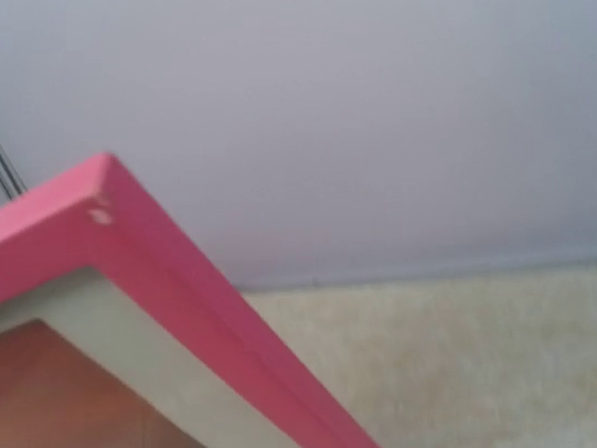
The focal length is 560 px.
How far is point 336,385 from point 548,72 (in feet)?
1.239

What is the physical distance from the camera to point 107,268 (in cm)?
16.0

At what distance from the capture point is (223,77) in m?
0.680

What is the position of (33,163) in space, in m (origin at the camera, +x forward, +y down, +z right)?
(0.925, -0.105, -0.465)

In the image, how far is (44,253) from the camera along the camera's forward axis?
155 millimetres

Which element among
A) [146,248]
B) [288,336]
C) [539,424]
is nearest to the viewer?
[146,248]

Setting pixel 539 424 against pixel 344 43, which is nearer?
pixel 539 424

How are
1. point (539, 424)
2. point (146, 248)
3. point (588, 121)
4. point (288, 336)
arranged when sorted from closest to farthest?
point (146, 248) < point (539, 424) < point (588, 121) < point (288, 336)

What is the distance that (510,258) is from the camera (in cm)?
62.3

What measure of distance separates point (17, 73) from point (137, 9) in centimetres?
29.1

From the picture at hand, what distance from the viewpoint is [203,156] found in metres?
0.760

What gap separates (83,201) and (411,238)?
0.586m

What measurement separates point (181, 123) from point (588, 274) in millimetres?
533

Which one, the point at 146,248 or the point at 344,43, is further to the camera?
the point at 344,43

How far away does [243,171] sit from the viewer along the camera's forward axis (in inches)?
29.37

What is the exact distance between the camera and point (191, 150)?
76.3 centimetres

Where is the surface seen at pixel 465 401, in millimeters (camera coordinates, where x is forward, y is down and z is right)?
(473, 155, 146)

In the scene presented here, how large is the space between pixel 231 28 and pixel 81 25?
0.795ft

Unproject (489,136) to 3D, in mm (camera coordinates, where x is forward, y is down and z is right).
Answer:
(583, -93, 205)

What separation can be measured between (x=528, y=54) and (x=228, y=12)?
33.5cm

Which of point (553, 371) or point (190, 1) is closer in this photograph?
point (553, 371)

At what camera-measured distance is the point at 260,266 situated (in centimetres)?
82.8

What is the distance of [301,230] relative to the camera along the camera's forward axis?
0.760m
